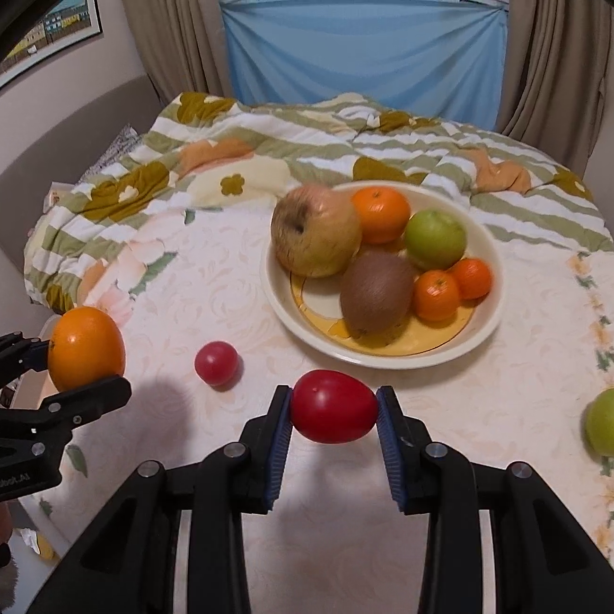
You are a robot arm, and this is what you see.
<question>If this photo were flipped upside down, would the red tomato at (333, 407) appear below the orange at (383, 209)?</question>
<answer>no</answer>
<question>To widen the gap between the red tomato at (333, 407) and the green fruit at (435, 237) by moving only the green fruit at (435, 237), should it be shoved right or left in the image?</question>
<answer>right</answer>
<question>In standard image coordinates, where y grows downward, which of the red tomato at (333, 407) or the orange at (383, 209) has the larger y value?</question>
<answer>the red tomato</answer>
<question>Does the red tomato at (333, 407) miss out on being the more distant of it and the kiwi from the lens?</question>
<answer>yes</answer>
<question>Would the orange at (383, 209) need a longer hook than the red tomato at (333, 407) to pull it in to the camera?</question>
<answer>yes</answer>
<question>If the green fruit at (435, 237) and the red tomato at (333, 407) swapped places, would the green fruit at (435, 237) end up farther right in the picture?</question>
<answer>no</answer>
